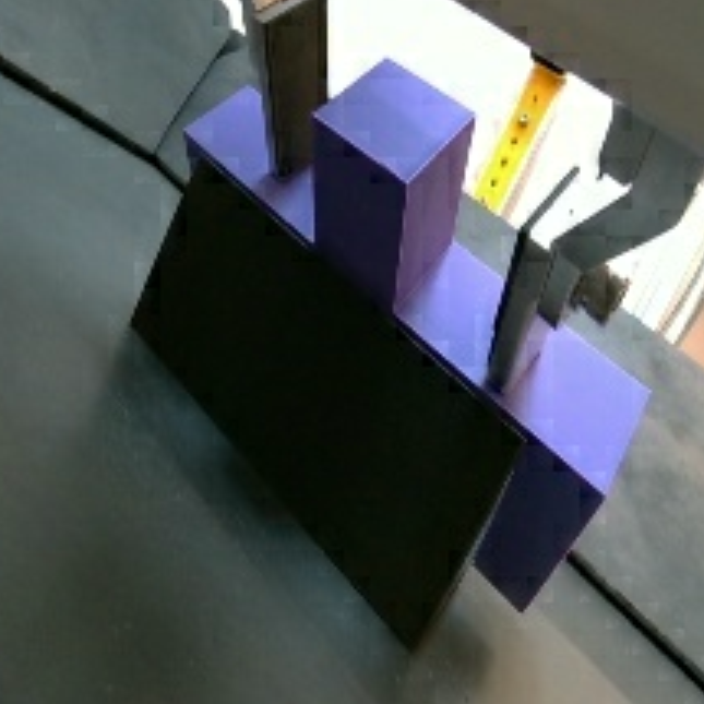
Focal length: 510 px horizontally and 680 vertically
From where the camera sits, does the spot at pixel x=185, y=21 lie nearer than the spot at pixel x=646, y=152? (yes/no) no
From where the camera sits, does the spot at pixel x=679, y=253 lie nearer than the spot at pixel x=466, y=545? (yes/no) no
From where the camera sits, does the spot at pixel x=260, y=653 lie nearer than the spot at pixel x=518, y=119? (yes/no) yes
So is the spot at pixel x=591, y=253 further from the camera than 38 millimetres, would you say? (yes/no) yes
